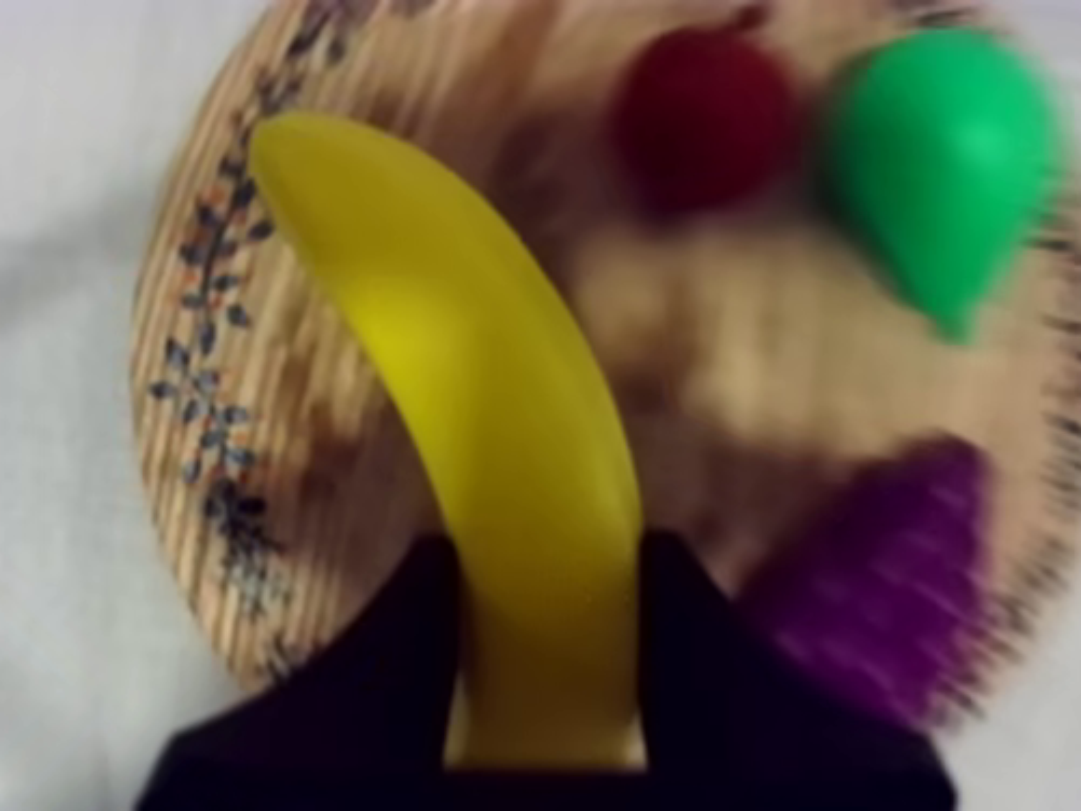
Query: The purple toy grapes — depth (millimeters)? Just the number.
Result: 196
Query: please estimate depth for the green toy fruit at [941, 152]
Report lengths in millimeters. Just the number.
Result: 179
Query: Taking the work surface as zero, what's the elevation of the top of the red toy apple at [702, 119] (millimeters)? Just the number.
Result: 42
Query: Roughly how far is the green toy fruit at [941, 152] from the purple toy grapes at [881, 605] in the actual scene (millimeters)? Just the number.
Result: 112
